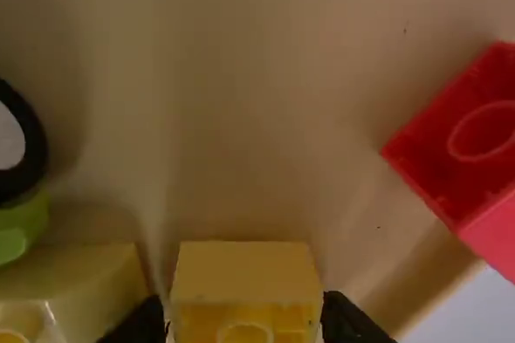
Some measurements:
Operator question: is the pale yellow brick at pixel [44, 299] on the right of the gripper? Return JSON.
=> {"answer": false}
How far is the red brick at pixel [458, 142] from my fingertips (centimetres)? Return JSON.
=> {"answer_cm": 6.7}
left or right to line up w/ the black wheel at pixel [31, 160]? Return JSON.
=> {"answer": "left"}
